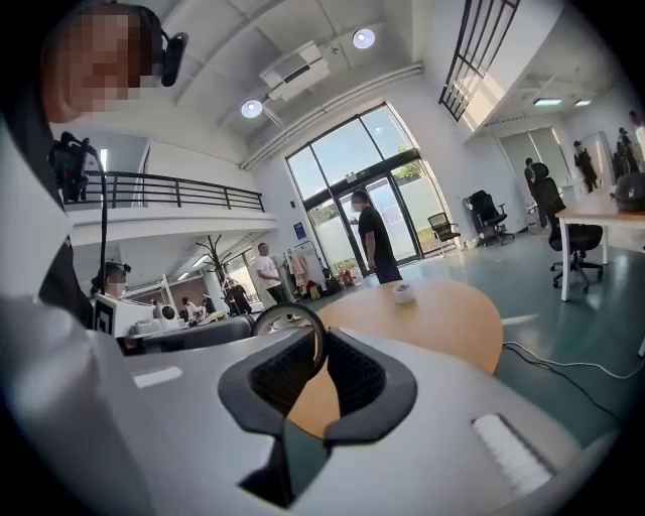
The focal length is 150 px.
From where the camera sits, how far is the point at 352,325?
2.352 feet

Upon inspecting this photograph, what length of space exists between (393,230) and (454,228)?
153.4 centimetres

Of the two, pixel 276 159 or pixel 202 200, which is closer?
pixel 202 200

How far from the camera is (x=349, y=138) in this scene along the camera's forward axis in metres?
3.85

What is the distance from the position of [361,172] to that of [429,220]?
2208 mm

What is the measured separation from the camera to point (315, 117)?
3490 mm

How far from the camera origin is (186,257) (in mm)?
3759

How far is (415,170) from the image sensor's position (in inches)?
133.60

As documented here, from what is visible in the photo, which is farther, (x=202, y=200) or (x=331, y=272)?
(x=331, y=272)

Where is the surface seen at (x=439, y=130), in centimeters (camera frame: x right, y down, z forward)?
(294.0, -303.8, 263.4)

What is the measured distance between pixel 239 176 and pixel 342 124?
3.61m

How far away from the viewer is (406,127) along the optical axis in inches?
118.48

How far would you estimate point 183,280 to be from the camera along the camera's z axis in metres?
4.89

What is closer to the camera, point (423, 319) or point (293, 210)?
point (423, 319)

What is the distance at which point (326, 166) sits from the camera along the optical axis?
13.883 feet

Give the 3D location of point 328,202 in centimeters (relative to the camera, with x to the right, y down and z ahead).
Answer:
(15.3, -145.2, 435.8)

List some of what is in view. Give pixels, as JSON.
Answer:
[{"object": "thin tape roll", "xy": [288, 306]}]

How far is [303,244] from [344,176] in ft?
7.49
